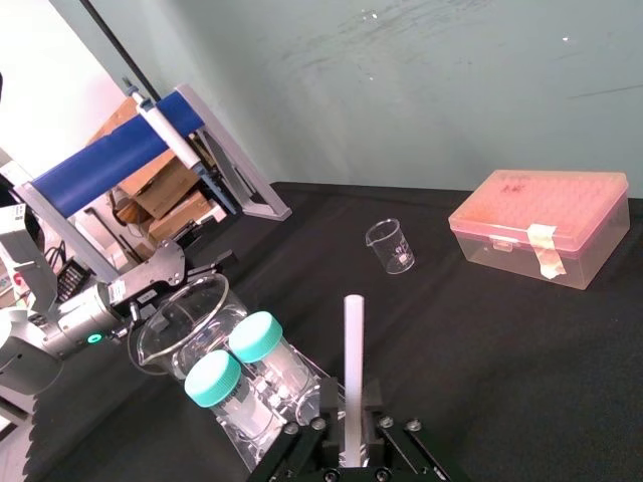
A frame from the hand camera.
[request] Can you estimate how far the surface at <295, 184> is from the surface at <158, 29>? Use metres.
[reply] 1.057 m
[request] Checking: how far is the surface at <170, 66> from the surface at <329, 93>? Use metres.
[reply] 0.942 m
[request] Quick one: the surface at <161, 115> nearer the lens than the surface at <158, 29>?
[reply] yep
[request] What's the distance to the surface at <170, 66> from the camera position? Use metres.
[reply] 1.599 m
